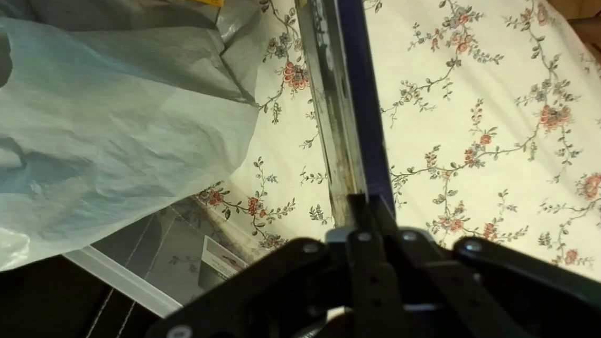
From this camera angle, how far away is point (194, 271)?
311 millimetres

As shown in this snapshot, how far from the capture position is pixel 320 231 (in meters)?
0.50

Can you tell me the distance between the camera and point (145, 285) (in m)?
0.24

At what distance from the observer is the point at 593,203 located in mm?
530

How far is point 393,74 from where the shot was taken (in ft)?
1.47

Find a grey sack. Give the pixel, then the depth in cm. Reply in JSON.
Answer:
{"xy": [115, 124], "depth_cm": 25.5}

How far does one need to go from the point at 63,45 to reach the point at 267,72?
0.23m

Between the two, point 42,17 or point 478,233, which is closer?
point 42,17

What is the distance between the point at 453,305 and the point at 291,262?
0.04m

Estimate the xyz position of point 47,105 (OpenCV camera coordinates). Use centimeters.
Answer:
(-14.5, -3.6, 22.2)

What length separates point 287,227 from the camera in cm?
49.3

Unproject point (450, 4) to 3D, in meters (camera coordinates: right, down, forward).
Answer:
(0.167, -0.184, 0.438)

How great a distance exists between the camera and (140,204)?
25.8 centimetres

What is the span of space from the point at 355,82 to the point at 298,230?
36.0 cm

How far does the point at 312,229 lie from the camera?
0.50 meters

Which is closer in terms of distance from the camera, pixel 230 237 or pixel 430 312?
pixel 430 312

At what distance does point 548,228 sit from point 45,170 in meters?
0.58

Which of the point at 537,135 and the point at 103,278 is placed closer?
the point at 103,278
